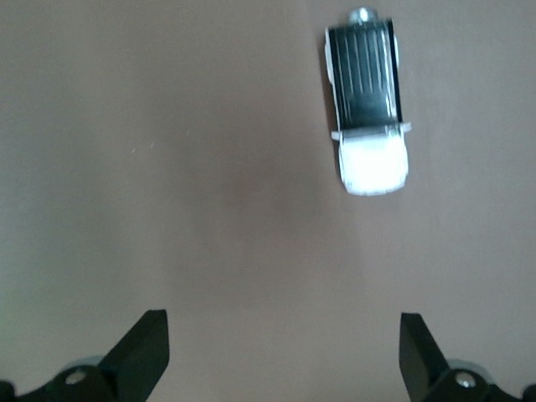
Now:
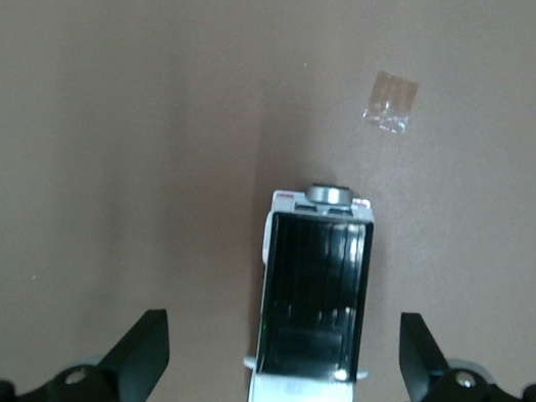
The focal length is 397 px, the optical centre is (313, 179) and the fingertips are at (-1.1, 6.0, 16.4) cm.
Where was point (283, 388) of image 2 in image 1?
[359, 144]
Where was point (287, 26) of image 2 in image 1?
out of view
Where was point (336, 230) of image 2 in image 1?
[369, 31]
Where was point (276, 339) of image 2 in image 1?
[347, 106]
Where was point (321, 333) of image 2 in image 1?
[374, 96]
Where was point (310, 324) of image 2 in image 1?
[367, 95]
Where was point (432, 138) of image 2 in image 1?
out of view
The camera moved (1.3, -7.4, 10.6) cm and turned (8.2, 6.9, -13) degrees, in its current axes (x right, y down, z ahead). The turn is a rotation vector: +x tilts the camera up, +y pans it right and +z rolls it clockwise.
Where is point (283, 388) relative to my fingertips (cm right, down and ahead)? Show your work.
In image 1: (359, 144)
Lens distortion: small
Corrected for the turn = (359, 144) rotated by (-8.2, -6.9, 13) degrees = (312, 206)
Shift in y = 206 - 388 = -182 px
Pixels from centre = 206 - 179 = 27 px
Depth = (focal length * move down - pixels from centre * move ahead) / shift = (397 * (-7.4) - 27 * 10.6) / (-182) = (-2937.8 - 286.2) / (-182) = -3224 / (-182) = 17.7 cm
Right of the camera = (x - centre x) * depth / focal length = (283 - 313) * 17.7 / 397 = -1.3 cm
Down from the camera = (y - centre y) * depth / focal length = (388 - 179) * 17.7 / 397 = 9.3 cm
Offset = (right, down, depth) - fingertips = (-1.3, 9.3, 17.7) - (-1.1, 6.0, 16.4) = (-0.2, 3.3, 1.3) cm
Between the fingers? no
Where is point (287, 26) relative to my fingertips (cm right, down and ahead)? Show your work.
In image 1: out of view, so can't triangulate
Depth by eye: about 21.0 cm
Right of the camera = (x - centre x) * depth / focal length = (287 - 313) * 21.0 / 397 = -1.4 cm
Down from the camera = (y - centre y) * depth / focal length = (26 - 179) * 21.0 / 397 = -8.1 cm
Offset = (right, down, depth) - fingertips = (-1.4, -8.1, 21.0) - (-1.1, 6.0, 16.4) = (-0.3, -14.1, 4.6) cm
Between the fingers? no
